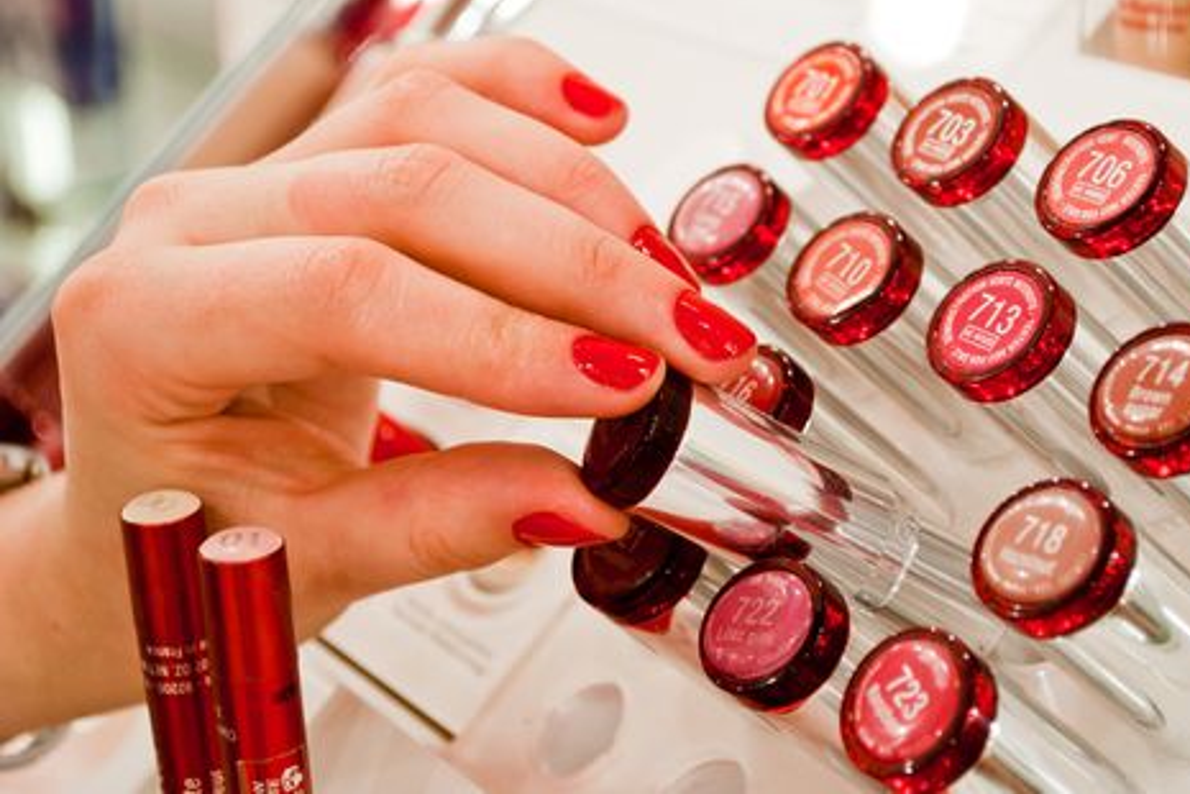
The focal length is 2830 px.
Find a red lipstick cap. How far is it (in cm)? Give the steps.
Location: (1053, 557)
Edges: (983, 603), (1124, 516)
Span in the image = √((1124 - 983)² + (603 - 516)²) = 166 px
Actual span ≈ 2.0 cm
Depth = focal length × actual span / span in the image = 2830 × 2.0 / 166 = 34.1 cm
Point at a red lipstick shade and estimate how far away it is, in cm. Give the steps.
Location: (774, 633)
Edges: (717, 687), (827, 582)
Span in the image = √((827 - 717)² + (687 - 582)²) = 152 px
Actual span ≈ 1.9 cm
Depth = focal length × actual span / span in the image = 2830 × 1.9 / 152 = 35.4 cm
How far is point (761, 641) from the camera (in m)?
0.358
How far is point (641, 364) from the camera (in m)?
0.355
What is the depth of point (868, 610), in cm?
37.2
